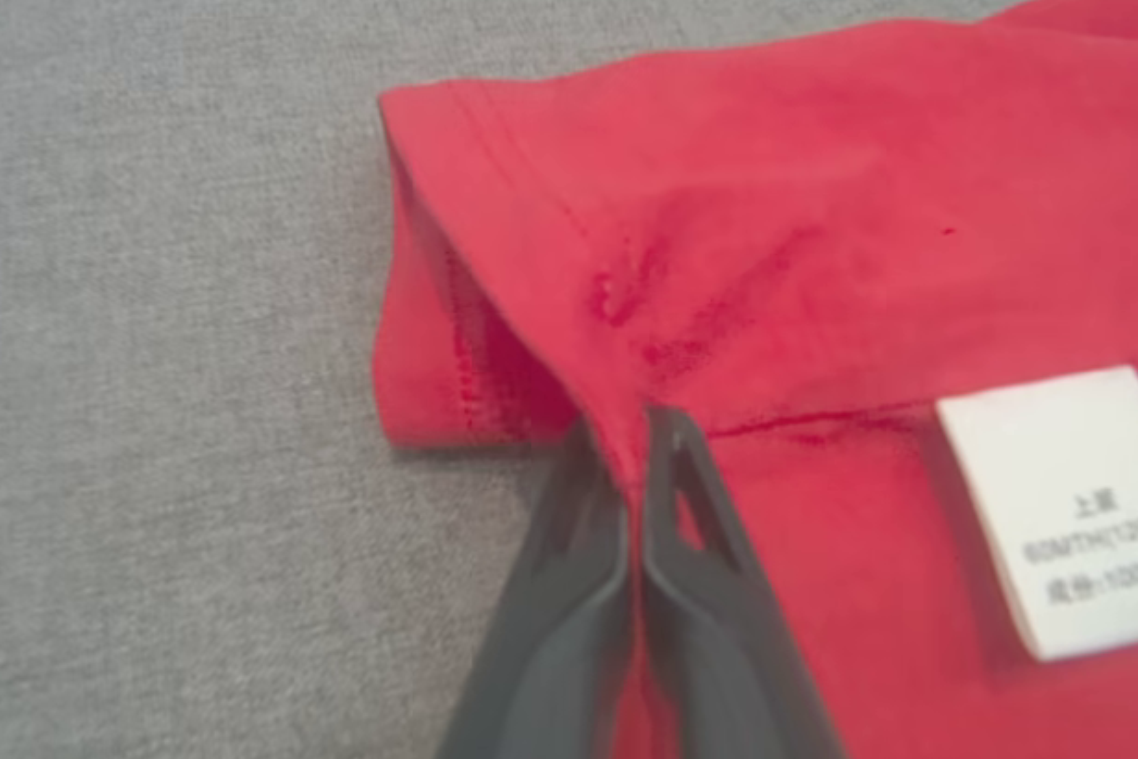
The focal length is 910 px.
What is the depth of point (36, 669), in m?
0.112
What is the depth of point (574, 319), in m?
0.112
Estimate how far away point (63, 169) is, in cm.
15.5
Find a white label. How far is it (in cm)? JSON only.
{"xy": [1064, 450], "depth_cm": 11.2}
